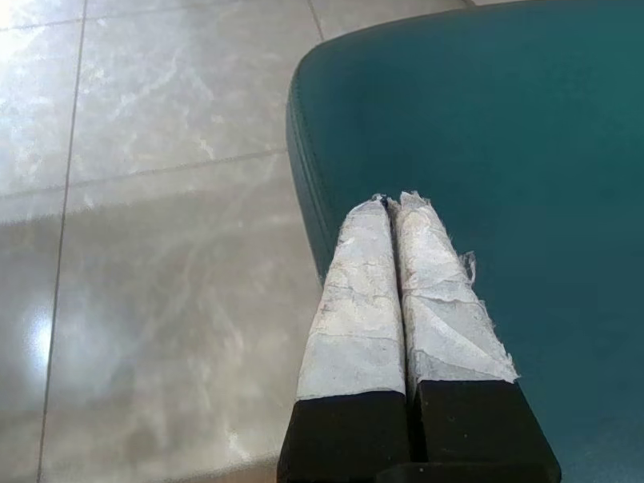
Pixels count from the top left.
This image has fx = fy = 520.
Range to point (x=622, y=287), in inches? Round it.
Approx. 9 inches
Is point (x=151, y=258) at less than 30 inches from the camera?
No
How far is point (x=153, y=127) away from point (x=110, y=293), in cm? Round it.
Approx. 42 centimeters
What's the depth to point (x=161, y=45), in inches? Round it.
Approx. 54 inches
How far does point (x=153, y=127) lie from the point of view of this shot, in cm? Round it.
Approx. 118 centimeters
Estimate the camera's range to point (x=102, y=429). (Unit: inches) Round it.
Approx. 32 inches
